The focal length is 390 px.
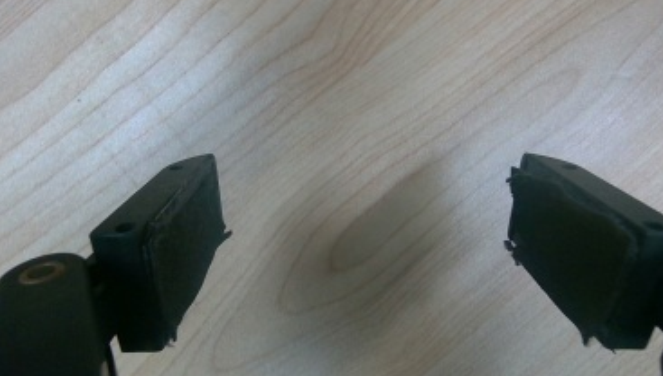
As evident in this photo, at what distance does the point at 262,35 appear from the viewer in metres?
0.132

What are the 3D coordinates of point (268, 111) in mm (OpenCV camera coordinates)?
(-21, -26, 132)

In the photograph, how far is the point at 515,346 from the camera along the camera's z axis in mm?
128

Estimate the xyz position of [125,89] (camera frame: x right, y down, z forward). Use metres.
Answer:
(-0.070, -0.033, 0.134)

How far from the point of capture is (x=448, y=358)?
0.129 metres

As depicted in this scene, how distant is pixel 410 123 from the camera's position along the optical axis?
0.131m

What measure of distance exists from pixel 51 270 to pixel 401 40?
0.377 ft

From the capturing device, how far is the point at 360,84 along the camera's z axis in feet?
0.431

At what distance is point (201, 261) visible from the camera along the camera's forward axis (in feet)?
0.309

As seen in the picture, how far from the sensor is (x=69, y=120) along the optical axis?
134 mm

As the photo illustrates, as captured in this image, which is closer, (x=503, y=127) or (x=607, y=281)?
(x=607, y=281)

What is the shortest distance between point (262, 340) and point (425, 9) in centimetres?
12.4

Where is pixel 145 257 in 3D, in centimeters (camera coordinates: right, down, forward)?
(-3.3, 1.2, 7.0)

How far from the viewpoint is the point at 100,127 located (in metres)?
0.134

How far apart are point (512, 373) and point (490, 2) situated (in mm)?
124

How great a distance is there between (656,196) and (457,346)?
8.3 cm

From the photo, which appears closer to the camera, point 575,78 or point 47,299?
point 47,299

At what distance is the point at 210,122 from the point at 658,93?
151mm

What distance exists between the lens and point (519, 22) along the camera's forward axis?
13.0 cm

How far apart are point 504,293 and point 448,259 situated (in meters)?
0.022

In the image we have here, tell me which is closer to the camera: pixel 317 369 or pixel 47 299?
pixel 47 299
